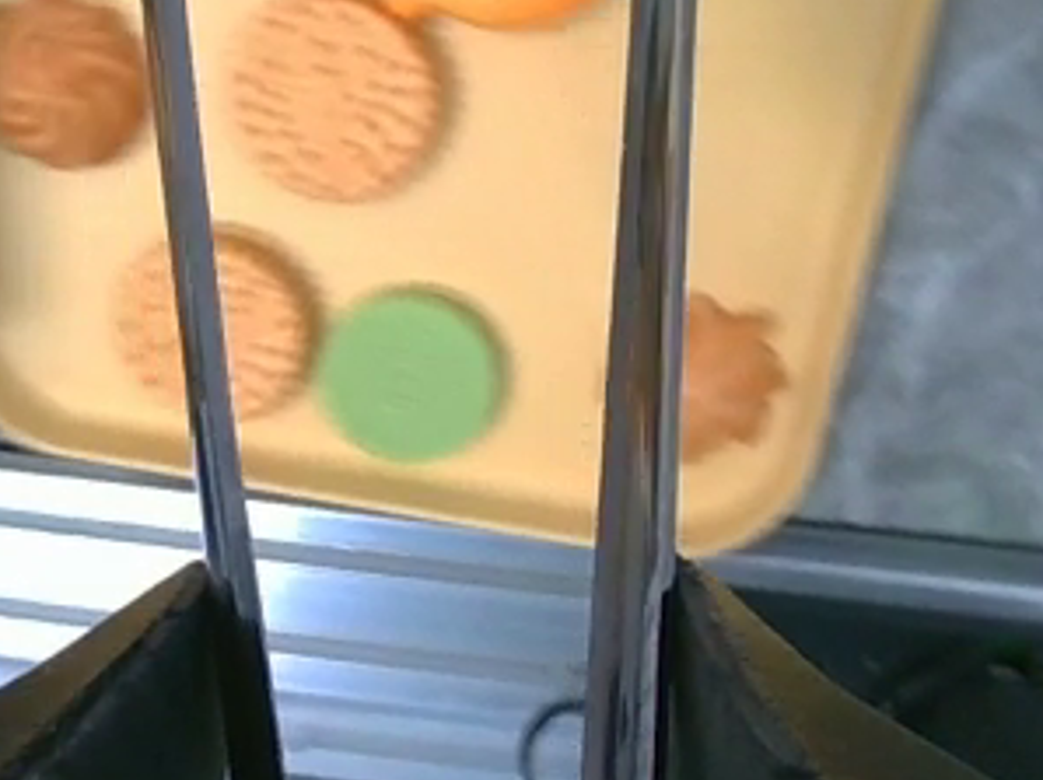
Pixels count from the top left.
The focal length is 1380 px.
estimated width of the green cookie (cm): 4.6
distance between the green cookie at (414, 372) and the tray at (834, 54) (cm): 12.2
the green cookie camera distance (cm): 33.8
